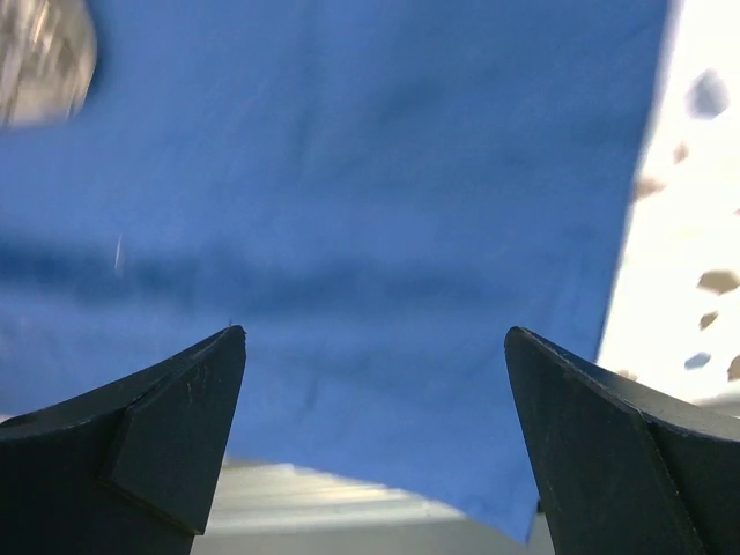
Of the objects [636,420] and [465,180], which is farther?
[465,180]

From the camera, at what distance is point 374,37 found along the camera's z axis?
191 mm

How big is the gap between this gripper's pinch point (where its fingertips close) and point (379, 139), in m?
0.109

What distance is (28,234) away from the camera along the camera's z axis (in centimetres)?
28.0

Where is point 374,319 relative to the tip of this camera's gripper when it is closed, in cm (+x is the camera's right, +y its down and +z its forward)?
(-0.2, 0.4, 13.1)

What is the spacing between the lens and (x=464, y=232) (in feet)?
0.779

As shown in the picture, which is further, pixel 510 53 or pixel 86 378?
pixel 86 378

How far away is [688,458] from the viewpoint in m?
0.062

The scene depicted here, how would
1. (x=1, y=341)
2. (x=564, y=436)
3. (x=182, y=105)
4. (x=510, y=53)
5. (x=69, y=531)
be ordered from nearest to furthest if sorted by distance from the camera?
(x=69, y=531)
(x=564, y=436)
(x=510, y=53)
(x=182, y=105)
(x=1, y=341)

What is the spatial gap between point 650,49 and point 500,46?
59mm

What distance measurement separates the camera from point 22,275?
0.302 meters

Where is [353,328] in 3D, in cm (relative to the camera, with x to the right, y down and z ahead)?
(-1.6, 2.8, 28.7)

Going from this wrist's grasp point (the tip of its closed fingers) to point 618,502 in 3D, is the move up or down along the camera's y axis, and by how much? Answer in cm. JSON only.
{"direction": "down", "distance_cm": 2.1}

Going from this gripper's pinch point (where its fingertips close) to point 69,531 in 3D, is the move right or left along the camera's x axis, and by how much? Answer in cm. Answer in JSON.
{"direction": "left", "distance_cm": 4.6}

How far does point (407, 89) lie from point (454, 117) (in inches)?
0.97

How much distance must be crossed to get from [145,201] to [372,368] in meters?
0.171

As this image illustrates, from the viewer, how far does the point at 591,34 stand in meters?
0.179

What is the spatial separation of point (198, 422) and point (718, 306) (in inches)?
10.48

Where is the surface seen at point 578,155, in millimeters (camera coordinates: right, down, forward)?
(91, -59, 207)

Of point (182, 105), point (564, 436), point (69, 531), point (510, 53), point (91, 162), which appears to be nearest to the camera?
point (69, 531)

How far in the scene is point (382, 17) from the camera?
18.7 centimetres

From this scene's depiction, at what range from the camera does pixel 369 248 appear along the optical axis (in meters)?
0.251

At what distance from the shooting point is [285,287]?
0.275 m

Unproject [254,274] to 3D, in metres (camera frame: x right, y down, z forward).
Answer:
(-0.074, -0.006, 0.273)

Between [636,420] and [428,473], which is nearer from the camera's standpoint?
[636,420]

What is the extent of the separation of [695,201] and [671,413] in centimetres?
17.7

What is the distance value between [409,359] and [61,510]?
24.0 cm
